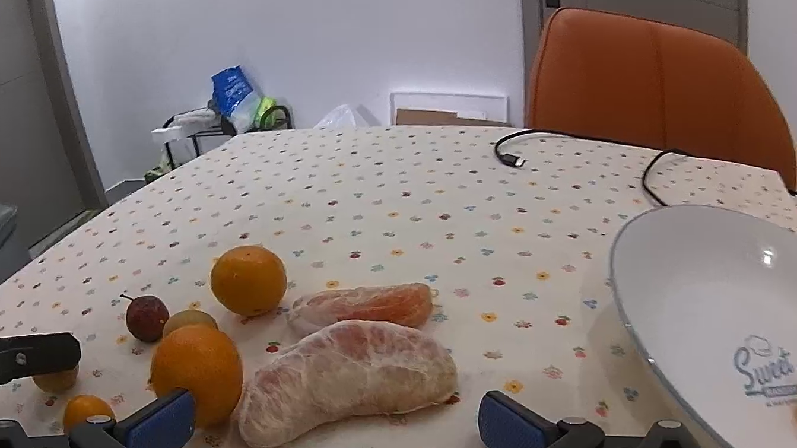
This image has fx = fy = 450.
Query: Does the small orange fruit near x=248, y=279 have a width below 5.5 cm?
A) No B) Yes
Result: B)
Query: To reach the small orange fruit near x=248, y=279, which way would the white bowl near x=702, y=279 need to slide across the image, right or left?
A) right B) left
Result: B)
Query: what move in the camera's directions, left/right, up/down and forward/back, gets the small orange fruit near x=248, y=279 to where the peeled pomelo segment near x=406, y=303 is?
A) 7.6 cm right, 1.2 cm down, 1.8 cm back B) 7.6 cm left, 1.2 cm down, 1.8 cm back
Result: A)
